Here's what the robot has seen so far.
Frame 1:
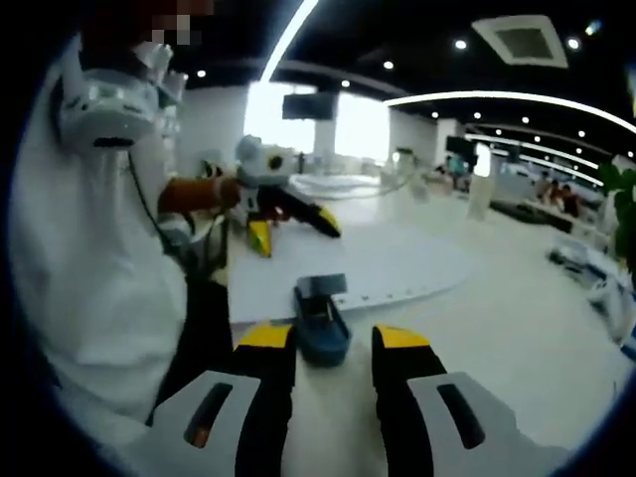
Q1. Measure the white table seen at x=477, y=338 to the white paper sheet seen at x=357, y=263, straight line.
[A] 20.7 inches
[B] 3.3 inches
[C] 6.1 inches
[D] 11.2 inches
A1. C

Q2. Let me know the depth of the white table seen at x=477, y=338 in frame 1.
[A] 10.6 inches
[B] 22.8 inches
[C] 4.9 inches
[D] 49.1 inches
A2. C

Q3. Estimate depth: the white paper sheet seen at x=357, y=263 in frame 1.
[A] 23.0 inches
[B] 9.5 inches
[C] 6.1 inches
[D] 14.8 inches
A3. B

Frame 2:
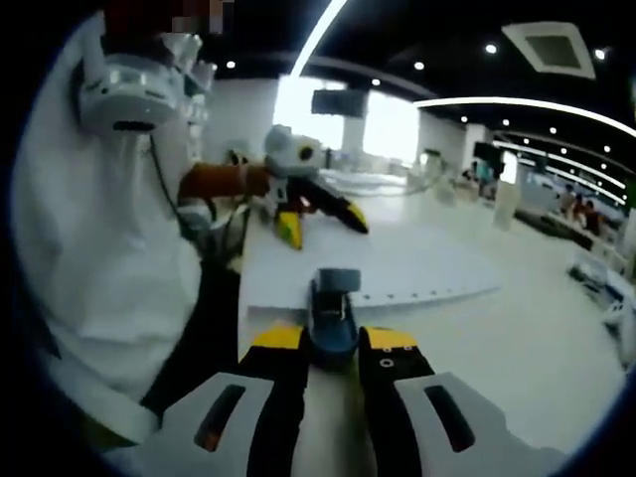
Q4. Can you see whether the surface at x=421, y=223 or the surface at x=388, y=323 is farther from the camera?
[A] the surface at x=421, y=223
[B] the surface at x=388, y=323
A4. A

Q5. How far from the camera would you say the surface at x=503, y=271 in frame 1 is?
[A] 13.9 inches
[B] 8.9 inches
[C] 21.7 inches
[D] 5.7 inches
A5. B

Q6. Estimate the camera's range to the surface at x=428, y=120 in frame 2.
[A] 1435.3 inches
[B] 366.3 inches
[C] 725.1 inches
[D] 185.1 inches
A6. D

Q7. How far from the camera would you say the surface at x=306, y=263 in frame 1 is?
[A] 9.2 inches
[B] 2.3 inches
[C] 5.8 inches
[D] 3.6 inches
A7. A

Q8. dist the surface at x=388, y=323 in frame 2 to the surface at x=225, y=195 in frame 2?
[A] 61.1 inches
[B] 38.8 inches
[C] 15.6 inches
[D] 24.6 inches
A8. C

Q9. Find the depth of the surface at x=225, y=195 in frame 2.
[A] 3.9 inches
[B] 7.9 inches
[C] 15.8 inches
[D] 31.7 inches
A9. C

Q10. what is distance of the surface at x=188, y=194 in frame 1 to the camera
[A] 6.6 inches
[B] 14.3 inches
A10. B

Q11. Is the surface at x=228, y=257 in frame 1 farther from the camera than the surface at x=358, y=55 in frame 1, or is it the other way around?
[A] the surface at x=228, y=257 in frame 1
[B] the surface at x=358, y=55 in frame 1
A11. B

